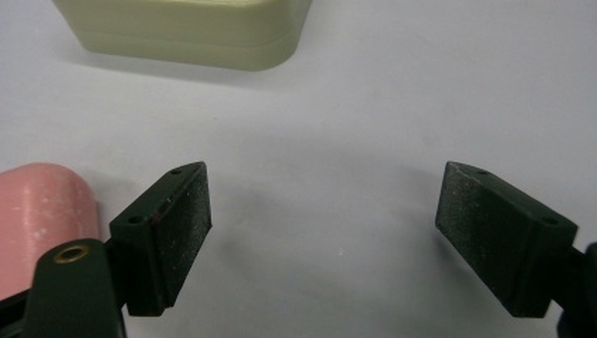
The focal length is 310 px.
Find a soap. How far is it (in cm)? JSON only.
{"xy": [38, 211], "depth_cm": 9.0}
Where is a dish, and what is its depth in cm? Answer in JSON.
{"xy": [190, 27], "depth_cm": 13.4}
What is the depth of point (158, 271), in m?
0.063
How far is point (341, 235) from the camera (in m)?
0.106
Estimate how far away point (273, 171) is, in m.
0.120
